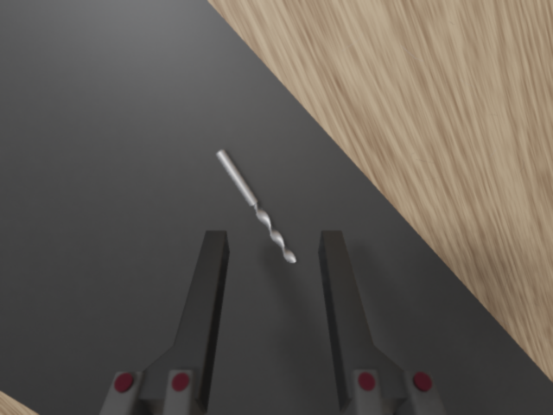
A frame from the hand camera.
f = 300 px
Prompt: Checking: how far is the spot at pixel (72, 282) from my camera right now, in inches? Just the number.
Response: 7.4

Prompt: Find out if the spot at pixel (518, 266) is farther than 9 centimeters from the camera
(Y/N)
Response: Y

